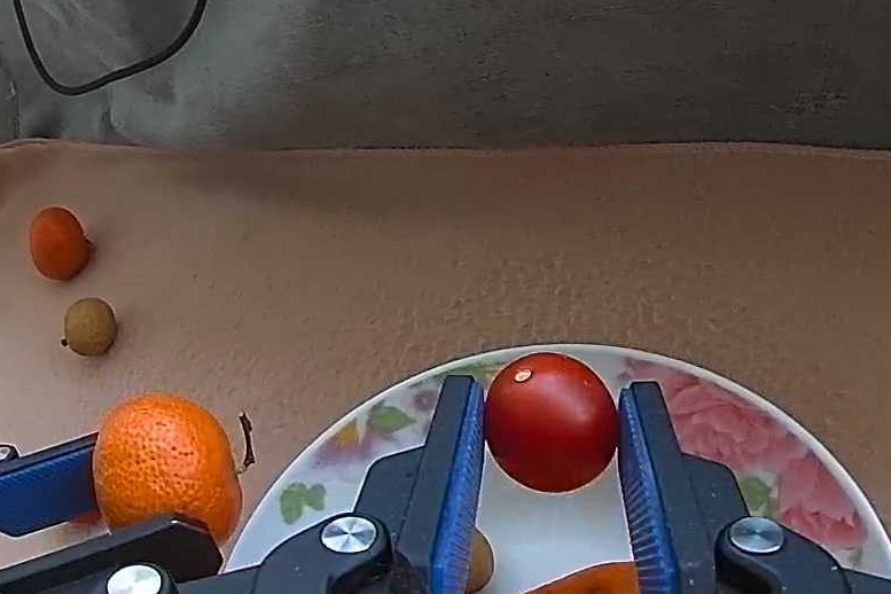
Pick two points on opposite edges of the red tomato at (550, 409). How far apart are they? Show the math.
True span ≈ 2.5 cm
Edges: (550, 352), (550, 493)
Apparent span = 493 - 352 = 141 px
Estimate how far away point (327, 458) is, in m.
0.190
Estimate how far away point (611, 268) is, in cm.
23.6
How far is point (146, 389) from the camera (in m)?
0.266
